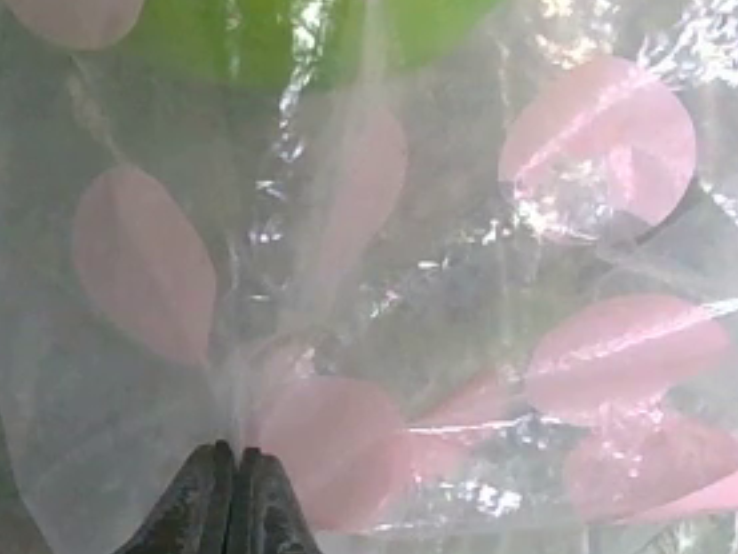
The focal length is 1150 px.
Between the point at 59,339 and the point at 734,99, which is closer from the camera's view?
the point at 59,339

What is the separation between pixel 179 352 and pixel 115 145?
3.1 centimetres

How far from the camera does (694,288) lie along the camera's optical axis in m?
0.21

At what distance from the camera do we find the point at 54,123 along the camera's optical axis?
168mm

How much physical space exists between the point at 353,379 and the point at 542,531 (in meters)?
0.06

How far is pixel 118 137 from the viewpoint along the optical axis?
165 millimetres

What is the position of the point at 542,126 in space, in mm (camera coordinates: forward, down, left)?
(198, -25, -29)

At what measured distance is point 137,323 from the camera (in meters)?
0.17

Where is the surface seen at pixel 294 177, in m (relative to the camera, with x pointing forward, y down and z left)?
(0.162, -0.014, 0.011)

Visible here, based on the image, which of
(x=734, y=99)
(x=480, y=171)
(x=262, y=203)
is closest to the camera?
(x=262, y=203)

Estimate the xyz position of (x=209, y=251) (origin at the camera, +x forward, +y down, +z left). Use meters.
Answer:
(0.164, -0.004, 0.023)

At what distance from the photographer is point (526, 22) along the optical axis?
0.20 m

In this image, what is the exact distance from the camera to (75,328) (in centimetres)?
17.2

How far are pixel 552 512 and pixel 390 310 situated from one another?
0.161 feet

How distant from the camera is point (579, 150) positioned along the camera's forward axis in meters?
0.20

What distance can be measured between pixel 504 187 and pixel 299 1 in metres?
0.06

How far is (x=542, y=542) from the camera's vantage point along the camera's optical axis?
0.21 meters

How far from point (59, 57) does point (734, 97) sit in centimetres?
12.7

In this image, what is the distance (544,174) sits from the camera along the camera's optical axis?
19.8cm

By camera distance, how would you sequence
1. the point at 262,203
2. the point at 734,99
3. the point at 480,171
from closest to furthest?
the point at 262,203 → the point at 480,171 → the point at 734,99

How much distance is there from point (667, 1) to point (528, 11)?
0.03 m
